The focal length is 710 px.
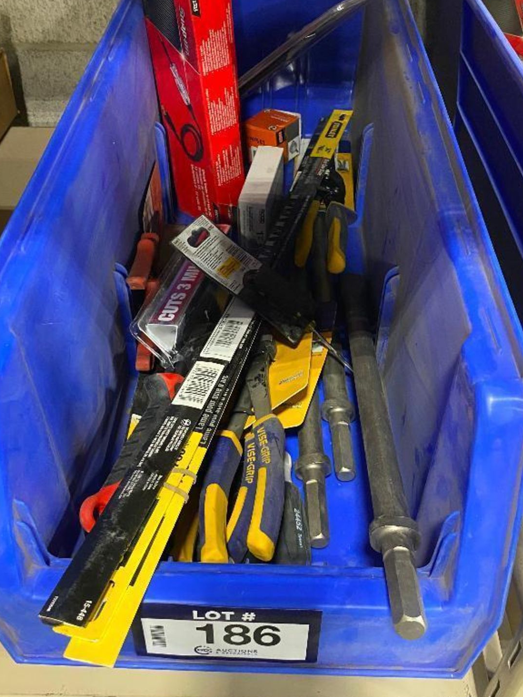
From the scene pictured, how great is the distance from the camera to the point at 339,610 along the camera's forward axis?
0.38 metres

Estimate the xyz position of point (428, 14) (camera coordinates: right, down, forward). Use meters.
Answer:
(0.22, -0.45, 0.92)

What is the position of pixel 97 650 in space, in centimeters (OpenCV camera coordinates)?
(-8, 15, 37)

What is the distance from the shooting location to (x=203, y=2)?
631mm

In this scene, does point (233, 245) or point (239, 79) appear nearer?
point (233, 245)

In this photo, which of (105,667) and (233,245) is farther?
(233,245)

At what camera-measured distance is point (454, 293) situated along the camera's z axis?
0.38 m

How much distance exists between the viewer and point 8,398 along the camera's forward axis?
1.19ft

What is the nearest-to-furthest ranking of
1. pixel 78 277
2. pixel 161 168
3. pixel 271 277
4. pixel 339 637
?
pixel 339 637, pixel 78 277, pixel 271 277, pixel 161 168

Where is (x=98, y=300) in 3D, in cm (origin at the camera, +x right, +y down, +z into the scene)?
(-12, -4, 53)

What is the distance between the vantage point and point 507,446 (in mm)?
329

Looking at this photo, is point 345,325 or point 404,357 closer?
point 404,357

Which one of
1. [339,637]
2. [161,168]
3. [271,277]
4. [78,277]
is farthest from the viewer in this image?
[161,168]

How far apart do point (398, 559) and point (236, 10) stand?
27.8 inches

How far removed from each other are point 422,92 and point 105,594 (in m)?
0.41

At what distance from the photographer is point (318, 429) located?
552mm

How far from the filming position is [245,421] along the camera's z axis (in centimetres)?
54

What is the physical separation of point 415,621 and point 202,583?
4.4 inches

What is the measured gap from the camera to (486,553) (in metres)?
0.36

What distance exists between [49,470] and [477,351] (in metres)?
0.26

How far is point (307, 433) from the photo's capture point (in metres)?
0.54

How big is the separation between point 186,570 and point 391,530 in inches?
4.8

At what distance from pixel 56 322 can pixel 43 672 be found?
0.22m
